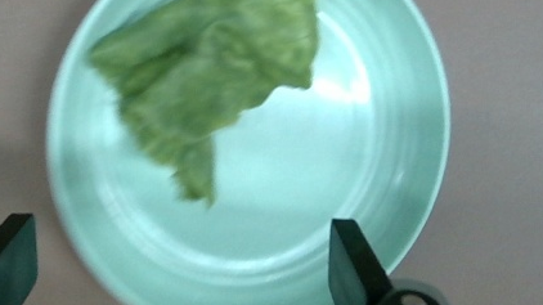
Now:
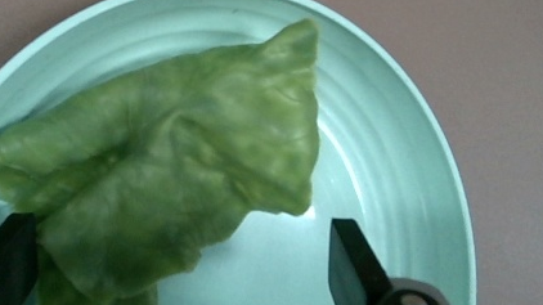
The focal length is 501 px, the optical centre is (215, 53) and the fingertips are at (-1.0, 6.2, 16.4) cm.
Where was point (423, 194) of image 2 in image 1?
[414, 74]
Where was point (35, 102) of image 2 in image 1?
[123, 19]
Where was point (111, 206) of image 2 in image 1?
[178, 85]
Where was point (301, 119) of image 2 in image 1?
[304, 24]
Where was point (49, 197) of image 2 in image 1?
[139, 81]
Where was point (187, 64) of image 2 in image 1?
out of view
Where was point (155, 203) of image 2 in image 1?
[206, 83]
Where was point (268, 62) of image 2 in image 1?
out of view
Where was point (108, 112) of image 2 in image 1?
[170, 24]
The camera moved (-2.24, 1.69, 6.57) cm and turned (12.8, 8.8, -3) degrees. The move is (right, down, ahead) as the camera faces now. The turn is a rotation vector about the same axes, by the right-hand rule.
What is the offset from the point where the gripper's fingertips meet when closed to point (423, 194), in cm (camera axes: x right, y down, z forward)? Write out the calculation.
In image 1: (414, 74)
Lens distortion: small
Without the rotation = (414, 74) rotated by (-12.8, -8.8, 3) degrees = (330, 194)
Shift in x = 330 - 423 = -93 px
Pixels from centre = 330 - 215 = 115 px
Depth = (focal length * move right - pixels from centre * move ahead) / shift = (501 * (-2.24) - 115 * 6.57) / (-93) = (-1122.24 - 755.55) / (-93) = -1877.79 / (-93) = 20.2 cm
Right of the camera ≈ 8.5 cm
Down from the camera ≈ 5.8 cm
Offset = (right, down, depth) - fingertips = (8.5, 5.8, 20.2) - (-1.0, 6.2, 16.4) = (9.5, -0.4, 3.8) cm
Would the fingertips close on that exact spot? no
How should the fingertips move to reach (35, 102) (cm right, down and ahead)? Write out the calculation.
In image 1: (123, 19)
Lens distortion: small
Without the rotation = (123, 19) rotated by (-12.8, -8.8, 3) degrees = (38, 126)
Shift in y = 126 - 102 = 24 px
Pixels from centre = 126 - 53 = 73 px
Depth = (focal length * move down - pixels from centre * move ahead) / shift = (501 * 1.69 - 73 * 6.57) / 24 = (846.69 - 479.61) / 24 = 367.08 / 24 = 15.3 cm
Right of the camera = (x - centre x) * depth / focal length = (35 - 215) * 15.3 / 501 = -5.5 cm
Down from the camera = (y - centre y) * depth / focal length = (102 - 53) * 15.3 / 501 = 1.5 cm
Offset = (right, down, depth) - fingertips = (-5.5, 1.5, 15.3) - (-1.0, 6.2, 16.4) = (-4.5, -4.7, -1.1) cm
Would the fingertips close on that exact spot? no
